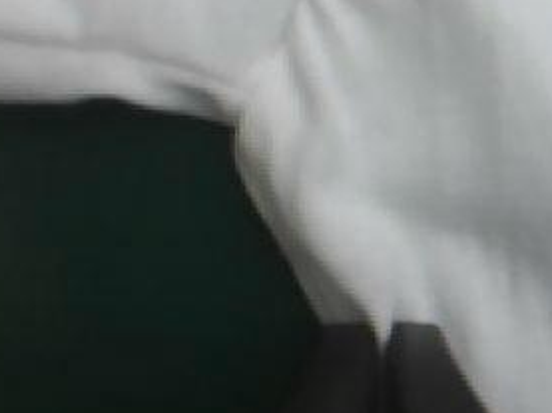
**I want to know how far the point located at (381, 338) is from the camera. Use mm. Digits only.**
112

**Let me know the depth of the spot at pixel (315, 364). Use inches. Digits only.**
4.2

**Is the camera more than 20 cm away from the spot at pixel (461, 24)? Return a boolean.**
False

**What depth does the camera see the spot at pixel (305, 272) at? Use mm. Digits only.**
120

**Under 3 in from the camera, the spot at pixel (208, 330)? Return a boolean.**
False

